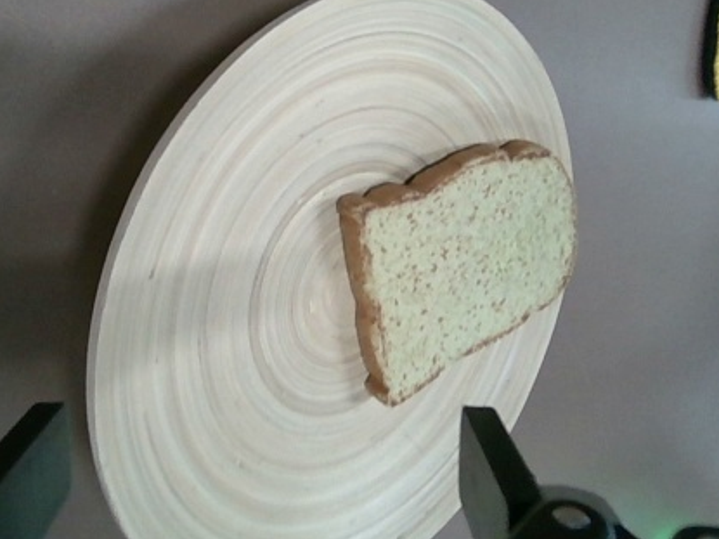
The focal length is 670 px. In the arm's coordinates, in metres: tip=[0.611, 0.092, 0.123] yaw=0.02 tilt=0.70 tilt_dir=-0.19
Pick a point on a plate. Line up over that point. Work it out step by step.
Plate: pixel (257, 475)
Going straight down, the gripper lands at: (116, 333)
Gap right in the picture ≈ 0.071 m
Gap up in the picture ≈ -0.101 m
Picture right, in the arm's axes = (cos(yaw), sin(yaw)) = (cos(0.02), sin(0.02)) = (1.000, 0.020)
Picture up, in the arm's axes = (-sin(yaw), cos(yaw)) = (-0.020, 1.000)
Move = gap right × picture right + gap up × picture up = 0.071 × (1.000, 0.020) + (-0.101) × (-0.020, 1.000) = (0.073, -0.100) m
Target = tip + move = (0.611, 0.092) + (0.073, -0.100) = (0.684, -0.008) m
Distance to move = √(0.073² + (-0.100)²) = 0.124 m
Lined up to begin with (within 0.02 m)? 0.124 ≥ 0.02, so no
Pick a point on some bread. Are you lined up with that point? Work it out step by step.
Bread: pixel (458, 253)
Going straight down, the gripper lands at: (116, 333)
Gap right in the picture ≈ 0.190 m
Gap up in the picture ≈ -0.014 m, after correcting for the viewing angle (in raw pixels, the point is above the landing spot)
Picture right, in the arm's axes = (cos(yaw), sin(yaw)) = (cos(0.02), sin(0.02)) = (1.000, 0.020)
Picture up, in the arm's axes = (-sin(yaw), cos(yaw)) = (-0.020, 1.000)
Move = gap right × picture right + gap up × picture up = 0.190 × (1.000, 0.020) + (-0.014) × (-0.020, 1.000) = (0.190, -0.010) m
Target = tip + move = (0.611, 0.092) + (0.190, -0.010) = (0.801, 0.082) m
Distance to move = √(0.190² + (-0.010)²) = 0.190 m
Lined up (within 0.02 m)? 0.190 ≥ 0.02, so no
